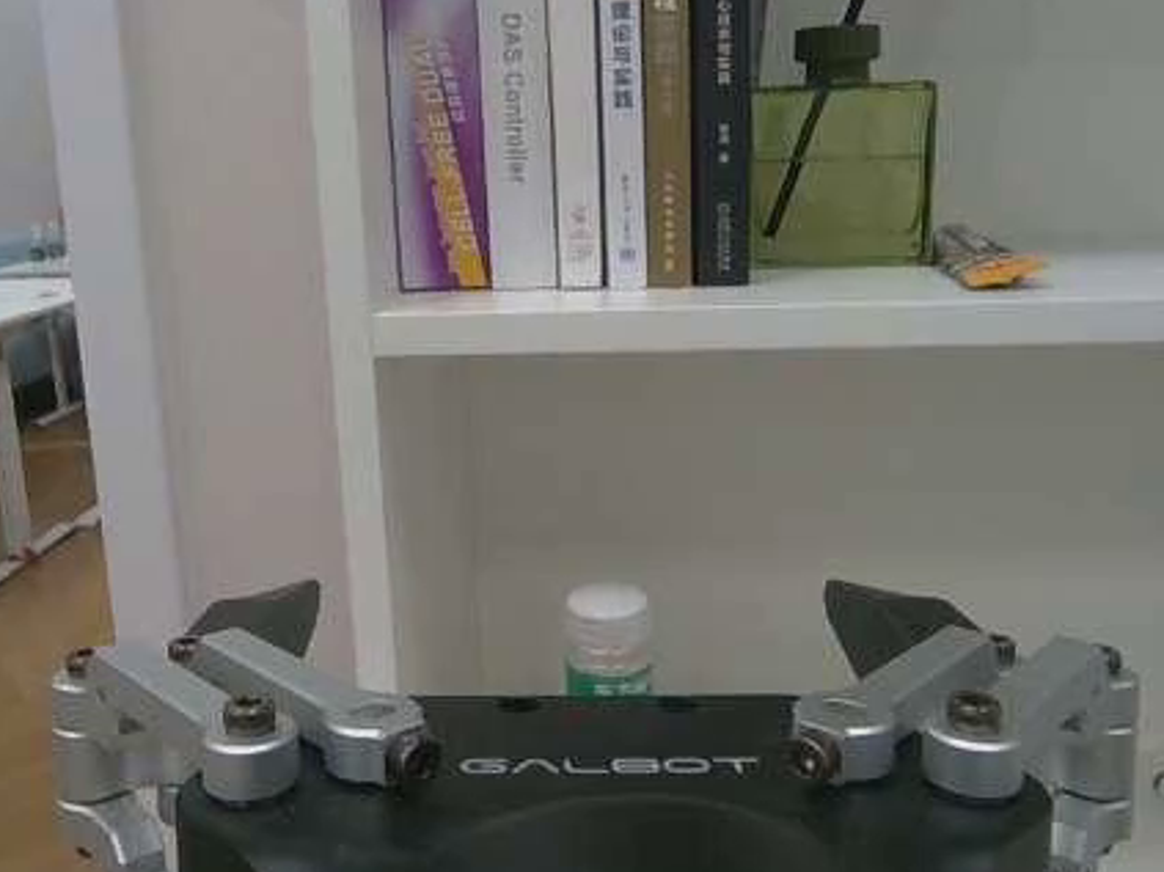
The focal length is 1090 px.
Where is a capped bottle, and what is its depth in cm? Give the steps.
Pixel: (604, 636)
Opposite edges: (565, 640), (648, 640)
Span in the image = 648 - 565 = 83 px
Real span ~ 3.8 cm
Distance from the camera = focal length * real span / span in the image = 1090 * 3.8 / 83 = 49.9 cm
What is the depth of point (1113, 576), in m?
0.685
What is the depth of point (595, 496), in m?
0.708
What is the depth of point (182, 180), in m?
0.703
